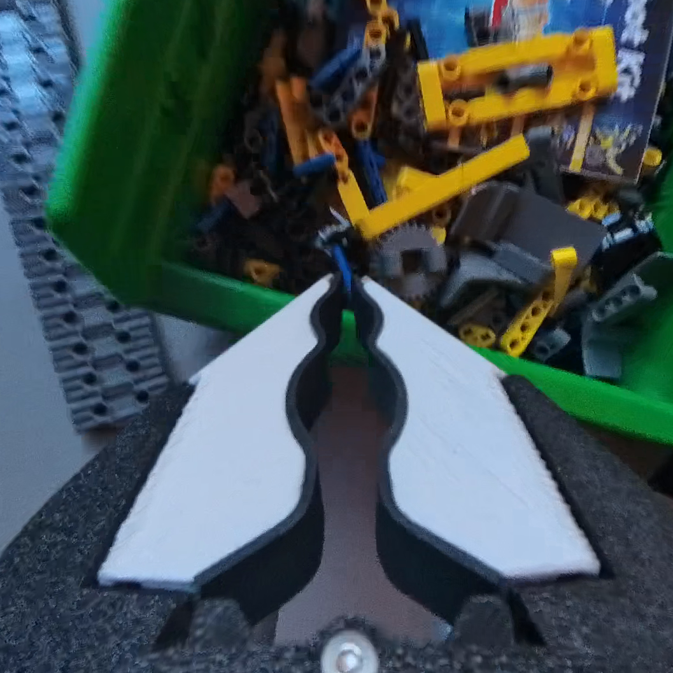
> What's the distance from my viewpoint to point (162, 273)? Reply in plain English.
Point (162, 273) sits 6 inches from the camera.
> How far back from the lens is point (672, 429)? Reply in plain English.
Point (672, 429) has a depth from the camera of 7 inches.
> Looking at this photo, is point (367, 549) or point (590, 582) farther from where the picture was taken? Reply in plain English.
Given point (367, 549) and point (590, 582), the farther one from the lens is point (367, 549).
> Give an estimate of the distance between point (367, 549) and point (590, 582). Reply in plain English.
The distance of point (367, 549) from point (590, 582) is about 7 inches.
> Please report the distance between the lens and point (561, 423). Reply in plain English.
In camera coordinates, point (561, 423) has a depth of 3 inches.
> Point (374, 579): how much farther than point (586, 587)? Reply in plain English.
Point (374, 579) is farther from the camera than point (586, 587) by 6 inches.
